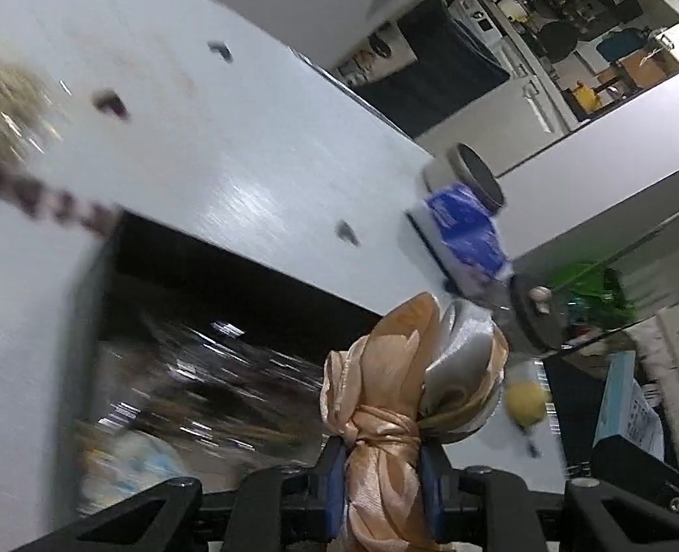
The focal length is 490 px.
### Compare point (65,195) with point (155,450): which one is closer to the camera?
Point (155,450)

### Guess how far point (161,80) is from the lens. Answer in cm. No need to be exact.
36 cm

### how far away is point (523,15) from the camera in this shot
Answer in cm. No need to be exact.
246 cm

